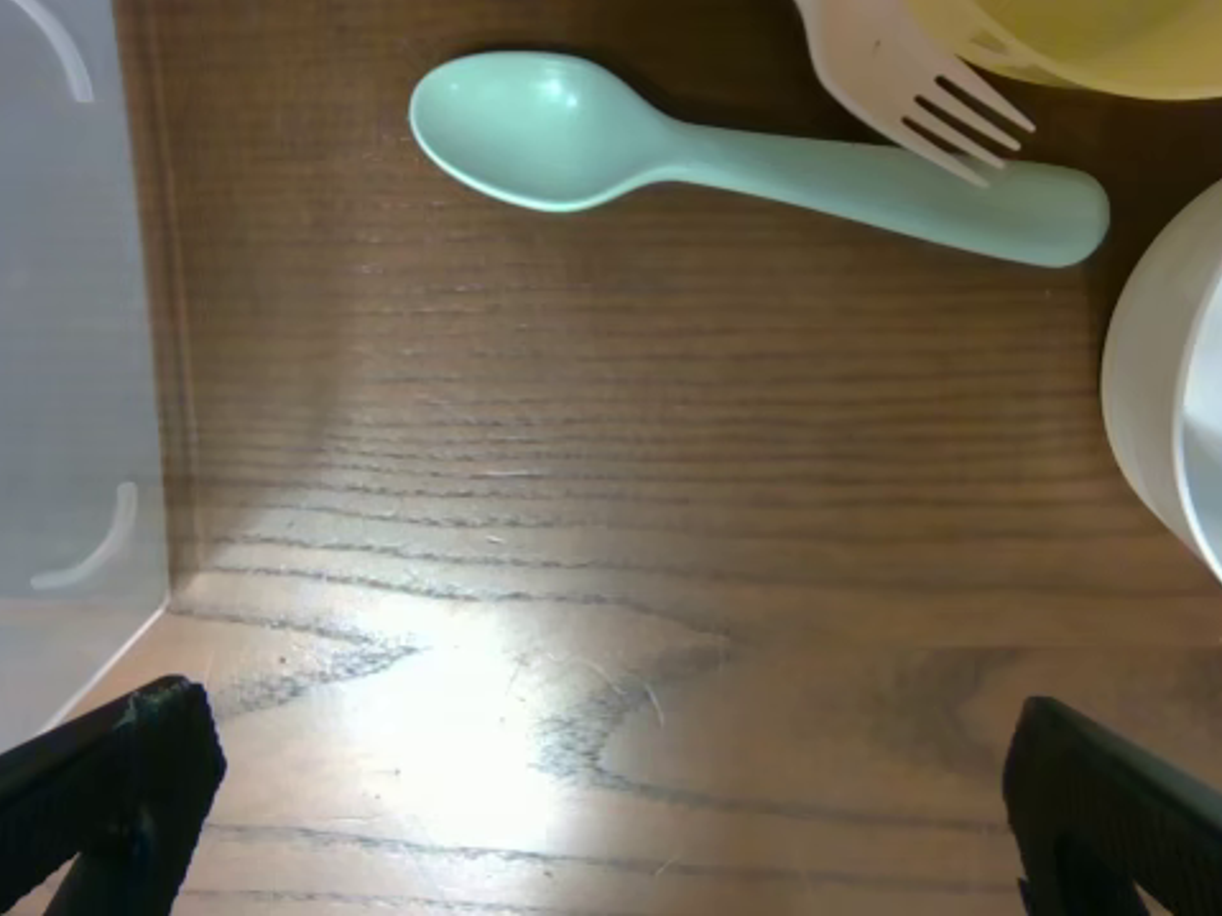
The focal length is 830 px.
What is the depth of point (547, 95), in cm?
18.0
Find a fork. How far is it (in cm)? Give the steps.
Position in the image: (889, 72)
Edge pixels: (863, 120), (935, 47)
Span in pixels = √((935 - 863)² + (120 - 47)²) = 103 px
Actual span ≈ 2.2 cm
Distance from the camera = focal length × actual span / span in pixels = 830 × 2.2 / 103 = 17.7 cm
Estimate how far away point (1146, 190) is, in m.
0.193
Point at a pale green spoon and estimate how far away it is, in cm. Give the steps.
Position in the image: (537, 126)
Edge pixels: (411, 101), (1089, 252)
Span in pixels = √((1089 - 411)² + (252 - 101)²) = 695 px
Actual span ≈ 15.8 cm
Distance from the camera = focal length × actual span / span in pixels = 830 × 15.8 / 695 = 18.9 cm
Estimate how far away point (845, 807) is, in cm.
23.2
